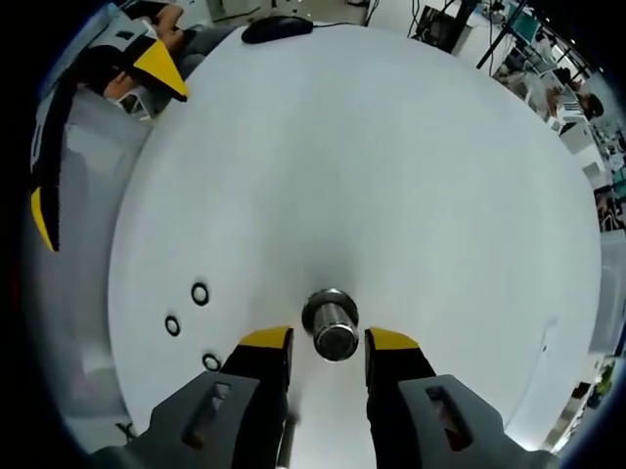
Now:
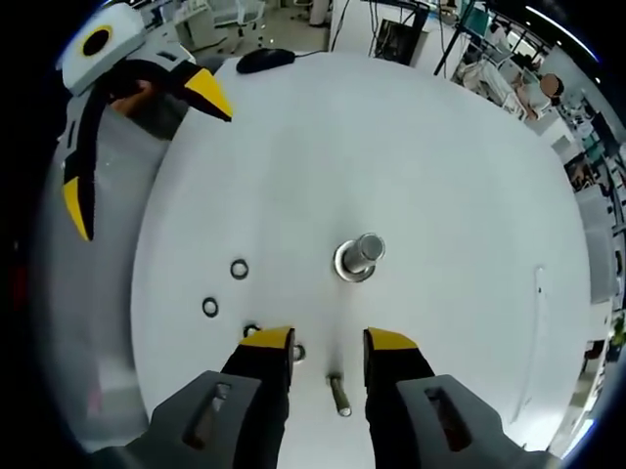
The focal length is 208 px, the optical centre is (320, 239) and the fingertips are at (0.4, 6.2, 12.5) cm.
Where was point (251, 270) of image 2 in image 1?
[214, 294]
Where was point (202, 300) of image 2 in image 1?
[165, 317]
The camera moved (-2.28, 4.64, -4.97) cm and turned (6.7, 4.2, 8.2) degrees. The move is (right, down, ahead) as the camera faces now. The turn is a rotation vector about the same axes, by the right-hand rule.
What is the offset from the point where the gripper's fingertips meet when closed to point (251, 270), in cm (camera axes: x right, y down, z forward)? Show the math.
Match in image 1: (214, 294)
Lens distortion: too large to triangulate
Depth by eye ~ 17.9 cm
Right of the camera ~ -6.2 cm
Down from the camera ~ 2.8 cm
Offset = (right, down, depth) - fingertips = (-6.2, 2.8, 17.9) - (0.4, 6.2, 12.5) = (-6.6, -3.4, 5.4) cm
Would the fingertips close on that exact spot? no
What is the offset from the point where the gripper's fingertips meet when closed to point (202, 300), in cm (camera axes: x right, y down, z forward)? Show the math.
Match in image 1: (165, 317)
Lens distortion: too large to triangulate
Depth by eye ~ 16.8 cm
Right of the camera ~ -11.1 cm
Down from the camera ~ 5.8 cm
Offset = (right, down, depth) - fingertips = (-11.1, 5.8, 16.8) - (0.4, 6.2, 12.5) = (-11.5, -0.4, 4.3) cm
Would the fingertips close on that exact spot? no
